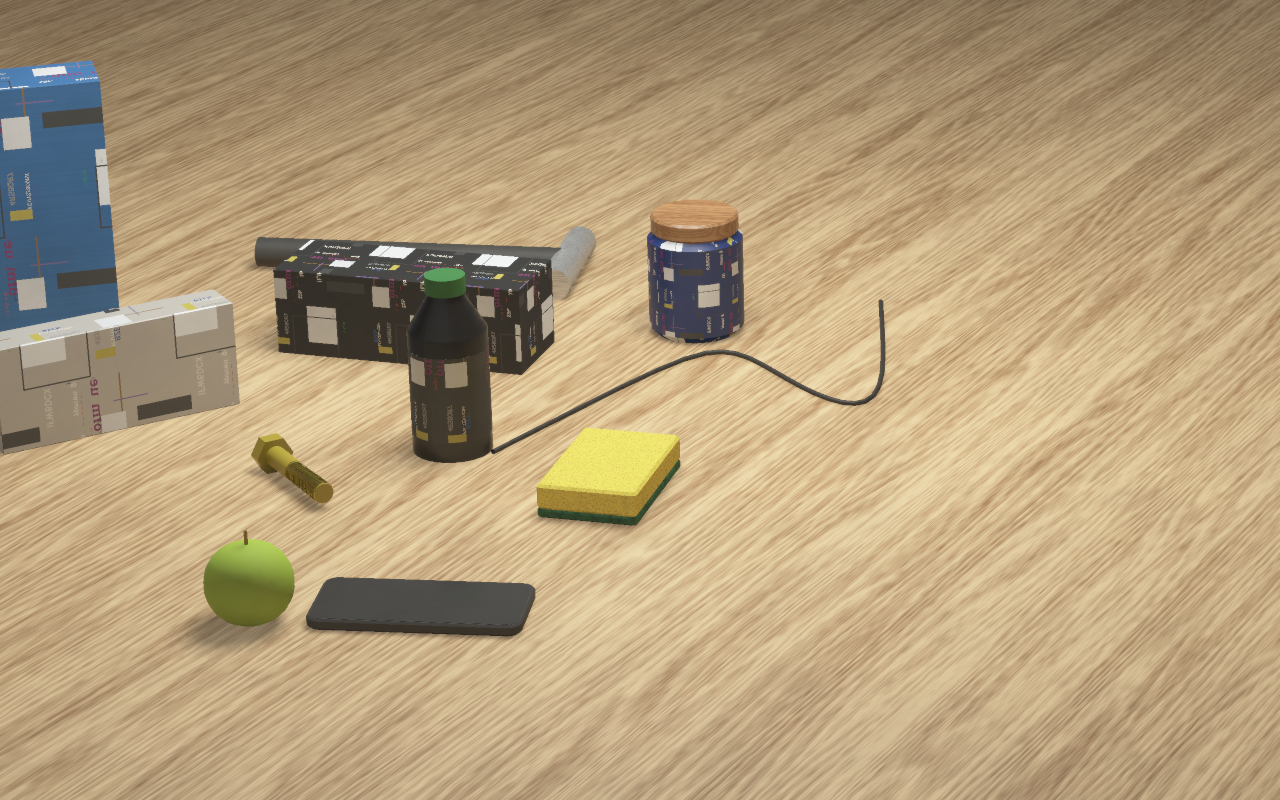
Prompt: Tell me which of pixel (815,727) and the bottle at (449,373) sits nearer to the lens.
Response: pixel (815,727)

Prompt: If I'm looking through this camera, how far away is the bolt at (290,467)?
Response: 2.60 meters

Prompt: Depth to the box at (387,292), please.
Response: 2.82 meters

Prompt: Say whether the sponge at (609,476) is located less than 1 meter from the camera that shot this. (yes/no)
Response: no

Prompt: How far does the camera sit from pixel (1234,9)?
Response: 3.74 meters

